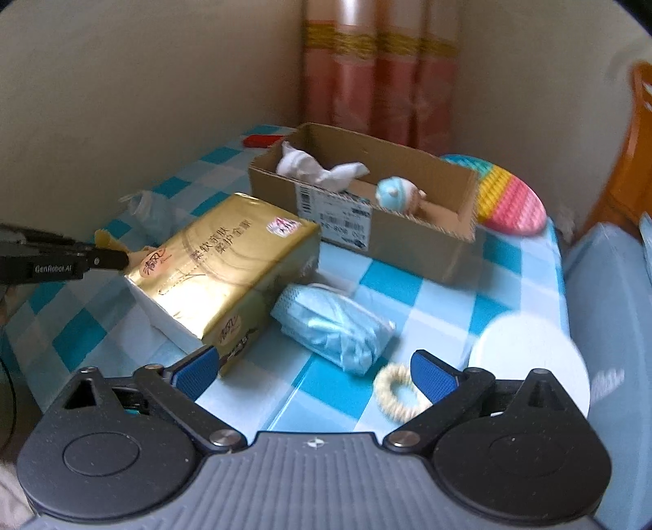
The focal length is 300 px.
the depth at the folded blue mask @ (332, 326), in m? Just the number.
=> 0.206
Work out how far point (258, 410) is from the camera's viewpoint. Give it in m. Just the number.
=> 0.193
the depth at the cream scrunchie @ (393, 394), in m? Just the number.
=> 0.203
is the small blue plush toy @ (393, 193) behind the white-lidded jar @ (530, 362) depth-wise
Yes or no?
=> Yes.
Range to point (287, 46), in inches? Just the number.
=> 18.7
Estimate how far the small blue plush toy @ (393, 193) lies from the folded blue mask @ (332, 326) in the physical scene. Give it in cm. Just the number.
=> 16.6
